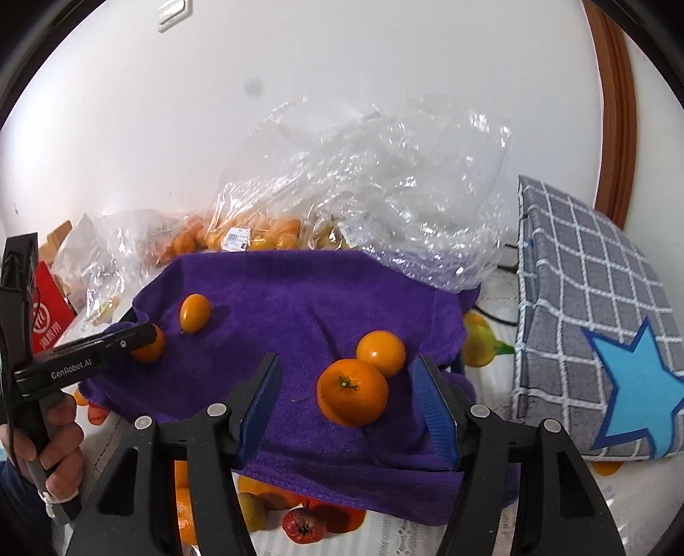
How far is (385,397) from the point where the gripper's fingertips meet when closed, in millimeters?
35

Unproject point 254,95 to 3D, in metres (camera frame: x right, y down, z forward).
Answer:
(-0.151, -0.319, 0.322)

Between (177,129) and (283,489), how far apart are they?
22.38 inches

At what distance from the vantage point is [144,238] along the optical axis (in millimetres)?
325

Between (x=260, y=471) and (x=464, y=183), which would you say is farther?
(x=464, y=183)

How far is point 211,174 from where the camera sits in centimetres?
41.2

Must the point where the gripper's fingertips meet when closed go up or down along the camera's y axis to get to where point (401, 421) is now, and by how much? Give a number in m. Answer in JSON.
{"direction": "down", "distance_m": 0.046}

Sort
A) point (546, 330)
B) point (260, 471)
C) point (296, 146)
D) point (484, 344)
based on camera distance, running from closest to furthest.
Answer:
point (260, 471) → point (546, 330) → point (484, 344) → point (296, 146)

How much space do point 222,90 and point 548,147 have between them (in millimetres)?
562

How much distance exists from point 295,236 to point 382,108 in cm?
23.4

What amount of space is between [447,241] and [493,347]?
0.355 feet

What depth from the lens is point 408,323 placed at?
0.219 metres

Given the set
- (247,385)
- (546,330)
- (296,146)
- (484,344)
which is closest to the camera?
(247,385)

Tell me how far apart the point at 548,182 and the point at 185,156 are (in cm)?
67.2

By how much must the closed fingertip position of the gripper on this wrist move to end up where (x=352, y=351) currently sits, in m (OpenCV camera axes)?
(0.003, 0.010, 0.071)

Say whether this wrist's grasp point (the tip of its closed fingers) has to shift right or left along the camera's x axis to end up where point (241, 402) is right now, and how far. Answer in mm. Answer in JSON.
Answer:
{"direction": "left", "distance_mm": 36}

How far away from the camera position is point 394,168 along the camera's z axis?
0.265 metres

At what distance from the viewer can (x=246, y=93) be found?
12.56 inches

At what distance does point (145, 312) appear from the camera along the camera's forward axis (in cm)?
23.3

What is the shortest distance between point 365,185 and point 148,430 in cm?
30.0

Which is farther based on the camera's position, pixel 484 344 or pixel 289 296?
pixel 289 296

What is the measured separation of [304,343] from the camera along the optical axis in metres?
0.212

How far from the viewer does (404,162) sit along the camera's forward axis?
0.254 m

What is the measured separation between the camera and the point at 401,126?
174 millimetres

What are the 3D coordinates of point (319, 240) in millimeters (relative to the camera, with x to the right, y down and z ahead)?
(-33, -61, 309)

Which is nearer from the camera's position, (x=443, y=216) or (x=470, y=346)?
(x=470, y=346)

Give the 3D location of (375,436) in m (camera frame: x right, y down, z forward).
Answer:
(0.017, 0.088, 0.143)
